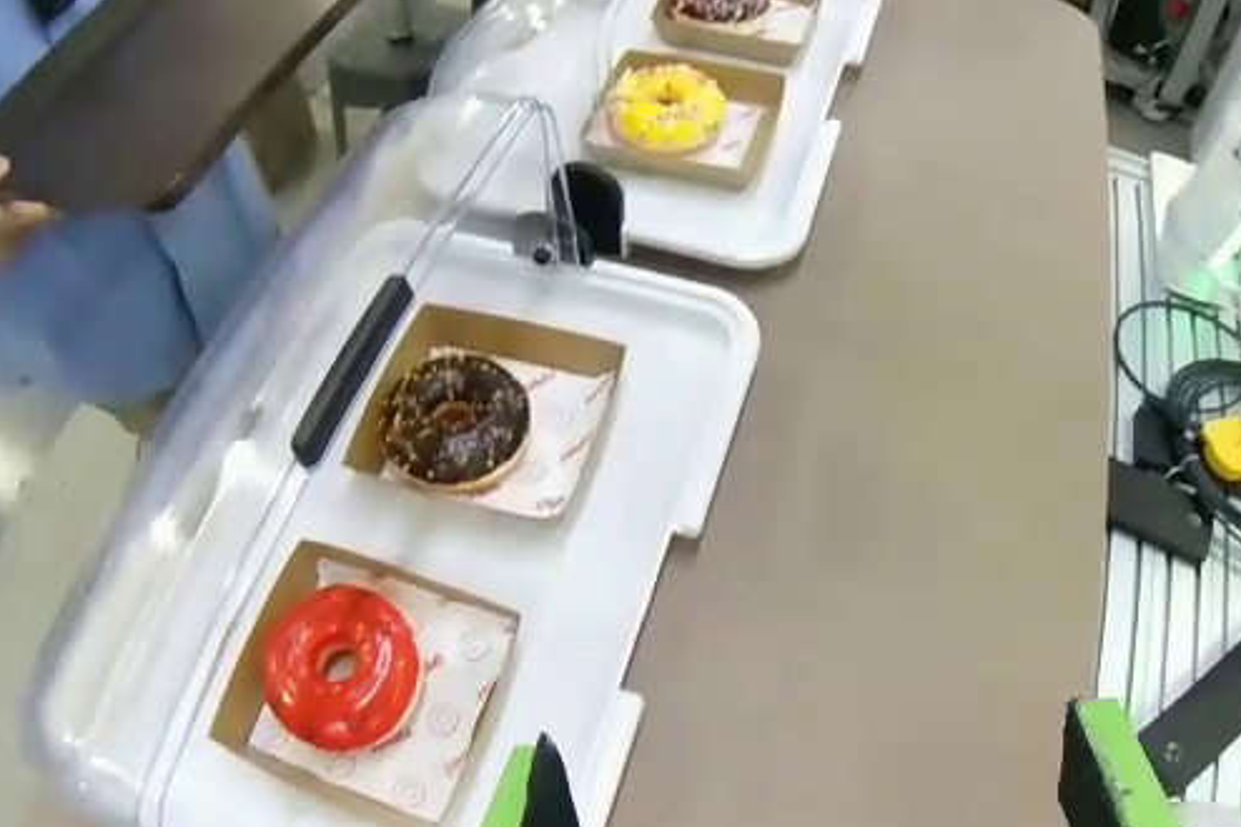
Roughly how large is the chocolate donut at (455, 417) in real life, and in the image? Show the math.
Actual size ≈ 9.1 cm
Edges: (382, 423), (530, 423)
Size in the image = 530 - 382 = 148 px
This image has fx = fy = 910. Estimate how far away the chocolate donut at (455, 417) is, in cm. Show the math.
Depth = focal length · actual size / size in the image = 910 · 9.1 / 148 = 56.0 cm
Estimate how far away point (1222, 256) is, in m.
0.854
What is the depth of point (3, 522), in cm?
139.8
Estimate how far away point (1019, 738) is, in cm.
49.1
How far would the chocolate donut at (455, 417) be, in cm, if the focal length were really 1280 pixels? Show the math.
Depth = focal length · actual size / size in the image = 1280 · 9.1 / 148 = 78.7 cm
